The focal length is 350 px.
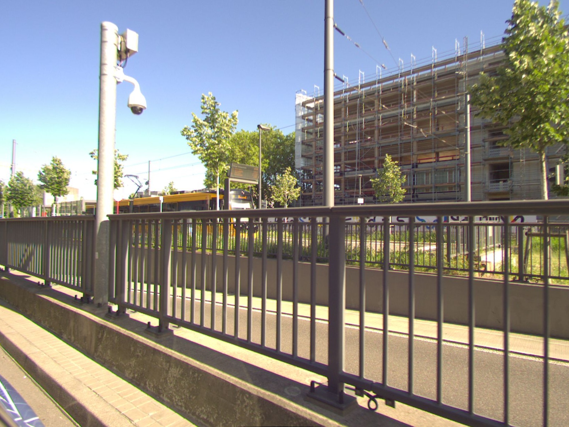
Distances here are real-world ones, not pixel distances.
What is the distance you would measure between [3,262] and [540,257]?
1846 cm

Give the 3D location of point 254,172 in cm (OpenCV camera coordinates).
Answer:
(-135, -179, 1609)

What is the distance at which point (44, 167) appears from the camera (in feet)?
86.1

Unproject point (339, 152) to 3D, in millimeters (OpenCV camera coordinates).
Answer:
(8163, -8706, 52579)

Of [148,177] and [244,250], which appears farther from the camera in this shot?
[148,177]

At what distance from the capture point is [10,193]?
110ft

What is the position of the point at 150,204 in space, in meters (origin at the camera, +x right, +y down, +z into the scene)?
(-10.29, -0.71, 27.19)

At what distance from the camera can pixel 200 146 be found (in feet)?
46.3

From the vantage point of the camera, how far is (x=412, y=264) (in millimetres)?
7339

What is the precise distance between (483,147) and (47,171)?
138ft

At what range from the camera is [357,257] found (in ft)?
27.3

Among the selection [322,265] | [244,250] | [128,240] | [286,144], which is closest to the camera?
[128,240]

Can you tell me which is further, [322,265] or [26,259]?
[322,265]

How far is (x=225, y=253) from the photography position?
11862mm

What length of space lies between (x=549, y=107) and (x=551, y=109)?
6cm

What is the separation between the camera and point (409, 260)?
8.14 meters

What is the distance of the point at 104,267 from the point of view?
16758 millimetres

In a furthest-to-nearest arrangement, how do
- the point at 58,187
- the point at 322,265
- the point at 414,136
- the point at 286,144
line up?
the point at 286,144
the point at 414,136
the point at 58,187
the point at 322,265

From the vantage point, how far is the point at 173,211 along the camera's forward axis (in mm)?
2847

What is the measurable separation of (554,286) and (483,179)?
38808 millimetres

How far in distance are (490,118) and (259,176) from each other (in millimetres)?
8320

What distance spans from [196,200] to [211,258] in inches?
488

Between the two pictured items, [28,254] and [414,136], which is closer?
[28,254]
